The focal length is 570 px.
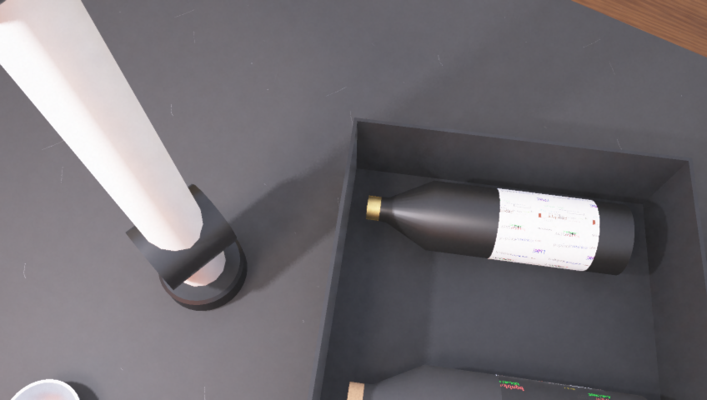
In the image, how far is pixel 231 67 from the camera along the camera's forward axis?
87.9cm

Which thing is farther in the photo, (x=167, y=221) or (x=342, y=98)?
(x=342, y=98)

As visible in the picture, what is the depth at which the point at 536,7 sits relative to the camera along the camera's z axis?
93.7cm

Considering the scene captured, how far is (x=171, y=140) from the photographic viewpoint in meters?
0.821

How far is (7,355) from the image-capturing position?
0.687 meters

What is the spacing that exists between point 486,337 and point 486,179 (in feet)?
0.693

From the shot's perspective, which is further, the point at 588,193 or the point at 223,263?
the point at 588,193

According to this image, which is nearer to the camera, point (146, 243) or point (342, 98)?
point (146, 243)

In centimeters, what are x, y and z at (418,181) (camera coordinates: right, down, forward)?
(9.0, -2.6, 79.1)

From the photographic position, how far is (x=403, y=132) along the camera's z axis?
0.701 m

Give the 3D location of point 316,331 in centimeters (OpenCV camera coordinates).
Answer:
(-4.5, 16.0, 70.2)

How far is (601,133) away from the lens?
2.723 ft

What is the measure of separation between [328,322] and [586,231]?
1.034 ft

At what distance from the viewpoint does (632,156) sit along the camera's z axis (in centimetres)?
68.0

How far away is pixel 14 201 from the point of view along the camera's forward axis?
0.777m

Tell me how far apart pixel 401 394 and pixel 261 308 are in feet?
0.699

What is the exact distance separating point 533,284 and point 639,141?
0.926 feet
